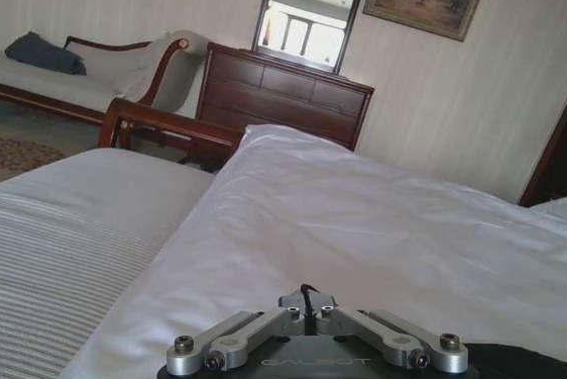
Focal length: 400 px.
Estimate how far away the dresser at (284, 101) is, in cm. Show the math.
Actual span ≈ 112.8 cm
Endpoints: (203, 79), (361, 123)
Span in the image = √((361 − 203)² + (123 − 79)²) = 164 px
Depth = focal length × actual span / span in the image = 400 × 112.8 / 164 = 275.1 cm
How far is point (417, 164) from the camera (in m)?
3.327
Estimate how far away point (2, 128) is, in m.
2.574
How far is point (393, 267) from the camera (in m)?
0.495
